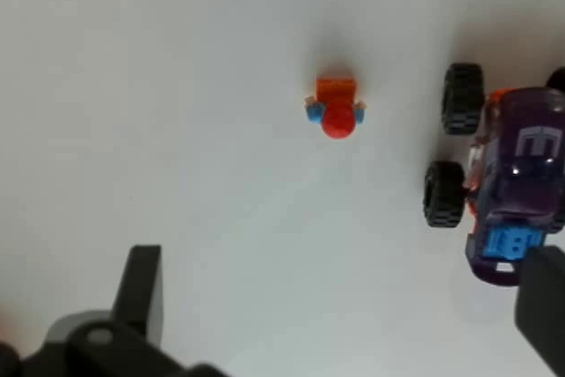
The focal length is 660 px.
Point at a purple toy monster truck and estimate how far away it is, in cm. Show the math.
Location: (514, 190)
Opposite edges: (485, 280), (523, 88)
Size in pixels = sqrt((523 - 485)^2 + (280 - 88)^2) = 196 px
True size: about 7.3 cm
Distance from the camera = focal length * true size / size in pixels = 660 * 7.3 / 196 = 24.6 cm
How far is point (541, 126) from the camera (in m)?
0.228
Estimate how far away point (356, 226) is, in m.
0.298
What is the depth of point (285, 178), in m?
0.291
